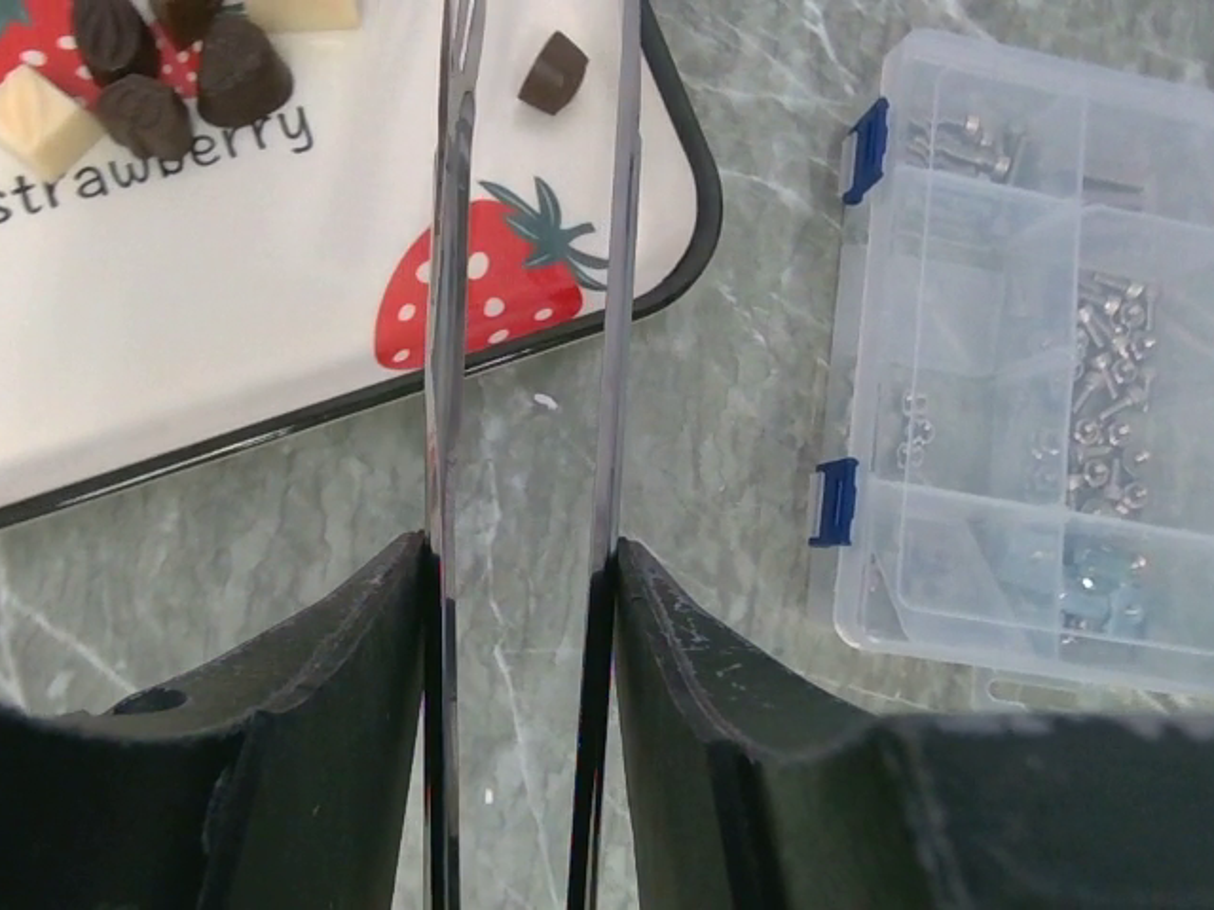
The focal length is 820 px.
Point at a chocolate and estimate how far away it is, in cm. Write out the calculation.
Location: (243, 80)
Endpoints: (200, 72), (291, 72)
Size in the image = 291 - 200 = 91 px
Physical size ≈ 2.9 cm
Depth = focal length * physical size / size in the image = 820 * 2.9 / 91 = 26.1 cm
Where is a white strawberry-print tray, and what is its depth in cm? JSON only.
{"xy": [31, 340], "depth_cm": 25.9}
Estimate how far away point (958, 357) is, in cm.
29.4
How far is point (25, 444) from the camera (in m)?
0.254
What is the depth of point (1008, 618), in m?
0.246
